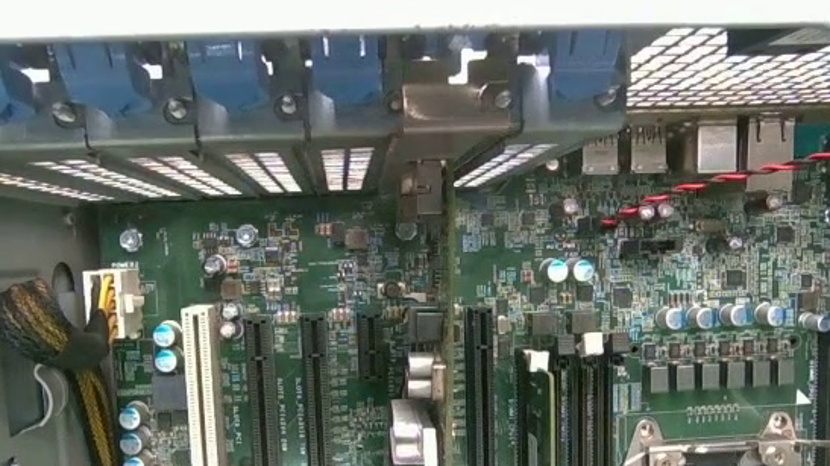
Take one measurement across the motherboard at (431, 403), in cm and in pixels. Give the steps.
Real size ≈ 27.6 cm
Endpoints: (120, 419), (818, 384)
Size in pixels = √((818 - 120)² + (419 - 384)²) = 699 px
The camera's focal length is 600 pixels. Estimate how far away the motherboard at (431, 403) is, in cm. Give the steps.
Depth = focal length × real size / size in pixels = 600 × 27.6 / 699 = 23.7 cm
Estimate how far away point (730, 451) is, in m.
0.238
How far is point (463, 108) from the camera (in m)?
0.117
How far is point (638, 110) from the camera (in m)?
0.189
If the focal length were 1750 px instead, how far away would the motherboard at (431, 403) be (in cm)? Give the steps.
Depth = focal length × real size / size in pixels = 1750 × 27.6 / 699 = 69.1 cm
